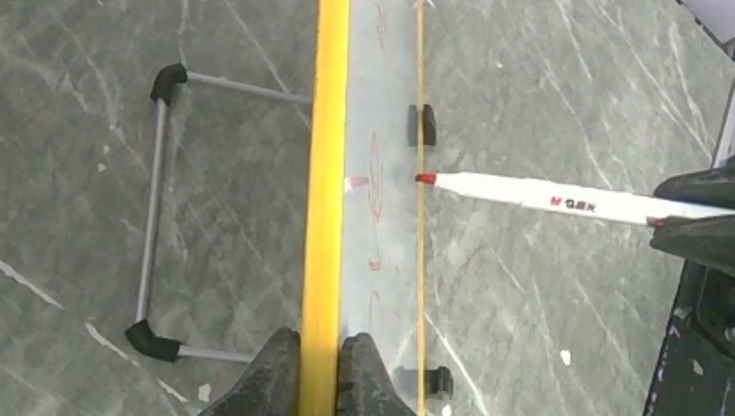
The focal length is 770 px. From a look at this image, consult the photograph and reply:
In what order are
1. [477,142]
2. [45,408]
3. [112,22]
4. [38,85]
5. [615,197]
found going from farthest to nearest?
[477,142] > [112,22] > [38,85] > [45,408] > [615,197]

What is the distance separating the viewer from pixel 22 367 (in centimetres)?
32.3

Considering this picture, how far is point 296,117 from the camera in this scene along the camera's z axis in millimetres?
453

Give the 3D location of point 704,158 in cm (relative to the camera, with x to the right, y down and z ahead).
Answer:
(29.2, -4.2, 67.0)

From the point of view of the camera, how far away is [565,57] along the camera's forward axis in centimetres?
61.8

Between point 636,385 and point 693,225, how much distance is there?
0.30 m

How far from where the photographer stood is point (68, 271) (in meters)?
0.35

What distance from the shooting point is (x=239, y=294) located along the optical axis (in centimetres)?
38.9

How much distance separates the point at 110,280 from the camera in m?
0.36

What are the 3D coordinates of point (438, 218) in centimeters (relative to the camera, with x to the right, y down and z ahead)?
(4.4, 0.7, 47.9)

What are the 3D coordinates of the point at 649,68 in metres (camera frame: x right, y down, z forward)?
(0.245, -0.121, 0.677)

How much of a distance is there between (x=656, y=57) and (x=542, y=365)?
1.140ft

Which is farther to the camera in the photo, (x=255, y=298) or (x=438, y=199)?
(x=438, y=199)

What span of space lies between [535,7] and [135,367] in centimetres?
43.1

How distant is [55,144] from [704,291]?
0.47 meters

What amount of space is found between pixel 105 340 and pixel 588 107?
16.46 inches

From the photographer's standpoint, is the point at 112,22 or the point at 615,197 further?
the point at 112,22

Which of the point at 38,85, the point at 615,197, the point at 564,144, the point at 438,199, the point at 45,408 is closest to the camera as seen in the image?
the point at 615,197

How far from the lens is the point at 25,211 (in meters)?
0.35

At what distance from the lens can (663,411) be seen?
517 millimetres

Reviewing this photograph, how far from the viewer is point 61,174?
0.36m

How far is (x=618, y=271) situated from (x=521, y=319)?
0.11 metres

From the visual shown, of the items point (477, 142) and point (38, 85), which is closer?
point (38, 85)
